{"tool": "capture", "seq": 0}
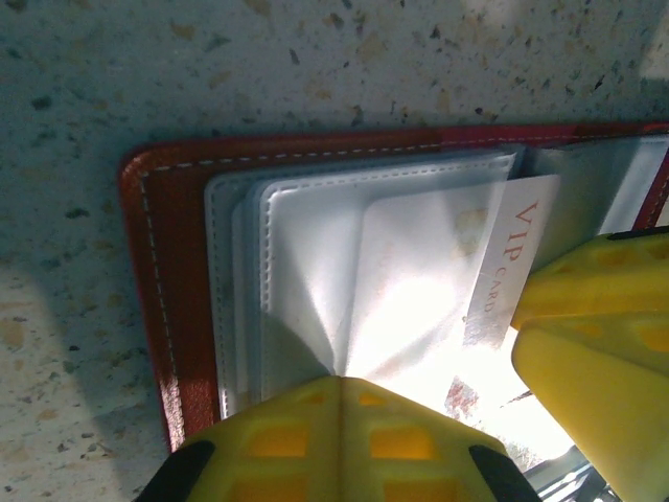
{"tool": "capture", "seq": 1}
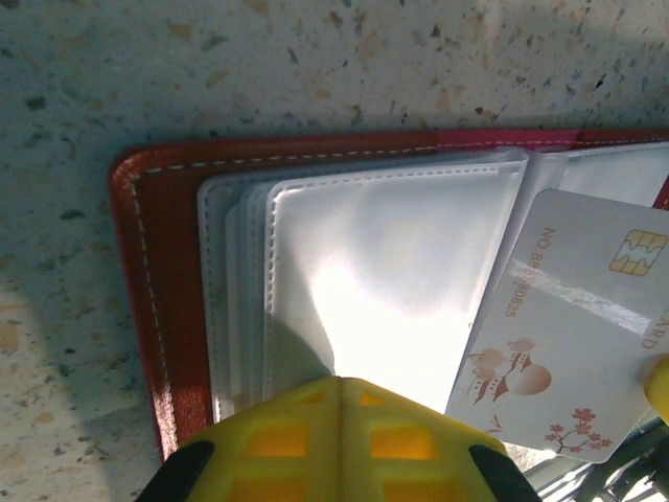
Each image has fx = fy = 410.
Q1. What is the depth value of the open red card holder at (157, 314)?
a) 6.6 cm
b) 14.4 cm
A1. a

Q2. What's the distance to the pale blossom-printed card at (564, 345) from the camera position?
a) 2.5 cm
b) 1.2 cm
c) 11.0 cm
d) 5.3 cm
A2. c

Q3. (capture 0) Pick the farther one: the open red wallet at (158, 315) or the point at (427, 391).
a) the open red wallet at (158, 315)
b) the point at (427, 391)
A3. b

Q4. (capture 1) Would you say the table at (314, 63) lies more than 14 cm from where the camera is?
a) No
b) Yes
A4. a

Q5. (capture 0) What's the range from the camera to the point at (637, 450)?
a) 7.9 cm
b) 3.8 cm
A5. a

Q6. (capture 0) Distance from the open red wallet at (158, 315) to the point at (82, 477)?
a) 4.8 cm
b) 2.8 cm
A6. a

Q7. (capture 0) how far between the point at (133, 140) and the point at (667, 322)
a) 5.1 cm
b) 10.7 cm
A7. b

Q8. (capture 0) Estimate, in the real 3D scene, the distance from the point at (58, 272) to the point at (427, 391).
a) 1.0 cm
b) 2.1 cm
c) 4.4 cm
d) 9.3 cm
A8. d

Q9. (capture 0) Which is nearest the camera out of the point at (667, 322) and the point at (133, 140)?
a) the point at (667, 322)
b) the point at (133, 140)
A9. b

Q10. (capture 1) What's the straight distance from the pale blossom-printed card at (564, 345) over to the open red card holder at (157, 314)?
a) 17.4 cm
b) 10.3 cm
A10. b

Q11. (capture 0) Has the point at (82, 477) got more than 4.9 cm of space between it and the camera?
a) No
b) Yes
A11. b

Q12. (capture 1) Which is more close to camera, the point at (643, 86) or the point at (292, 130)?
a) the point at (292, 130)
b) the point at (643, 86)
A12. a

